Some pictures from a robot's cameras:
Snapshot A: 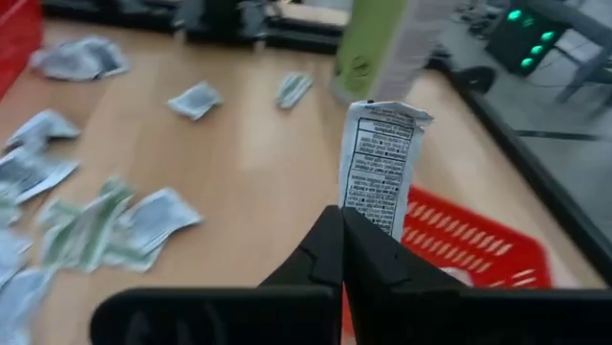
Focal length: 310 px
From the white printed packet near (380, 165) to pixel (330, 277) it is 6.3 cm.
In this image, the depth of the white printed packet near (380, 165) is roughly 11.4 cm.
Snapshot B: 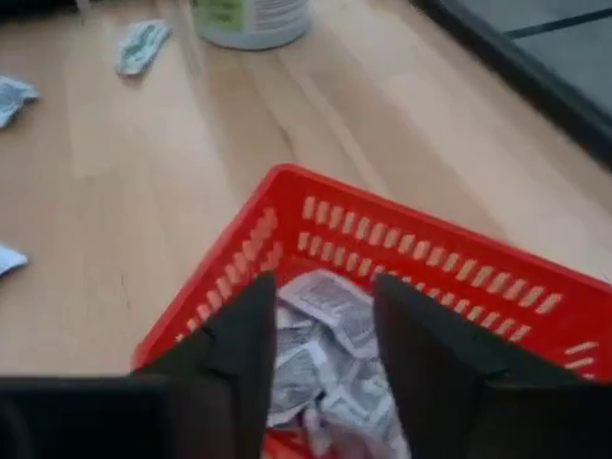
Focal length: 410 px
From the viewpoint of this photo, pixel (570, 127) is 33.8 cm away.
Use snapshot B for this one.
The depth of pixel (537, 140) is 33.4 cm.
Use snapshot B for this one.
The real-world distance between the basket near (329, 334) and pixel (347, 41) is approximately 30.4 cm.
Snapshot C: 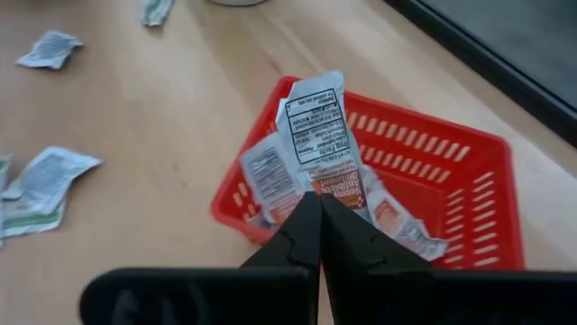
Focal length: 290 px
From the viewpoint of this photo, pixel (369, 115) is 21.2 cm away.
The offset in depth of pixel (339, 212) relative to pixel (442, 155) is -12.7 cm.
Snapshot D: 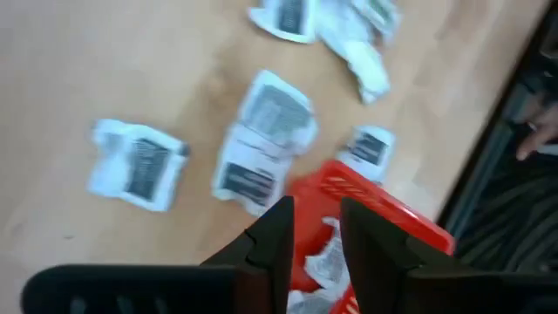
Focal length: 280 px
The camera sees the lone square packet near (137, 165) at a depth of 17.6 cm.
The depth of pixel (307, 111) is 21.2 cm.
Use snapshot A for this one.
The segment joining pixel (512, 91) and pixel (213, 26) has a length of 300.7 cm.
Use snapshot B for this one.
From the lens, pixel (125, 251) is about 23.7 cm away.
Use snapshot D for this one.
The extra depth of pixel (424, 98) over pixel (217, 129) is 5.8 cm.
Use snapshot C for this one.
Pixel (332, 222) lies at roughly 8.1 cm from the camera.
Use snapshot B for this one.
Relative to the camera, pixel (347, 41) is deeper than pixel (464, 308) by 18.8 cm.
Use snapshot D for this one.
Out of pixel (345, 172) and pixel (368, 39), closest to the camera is pixel (345, 172).
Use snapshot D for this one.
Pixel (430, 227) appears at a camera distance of 18.3 cm.
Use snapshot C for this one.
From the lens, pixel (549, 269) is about 21.1 cm away.
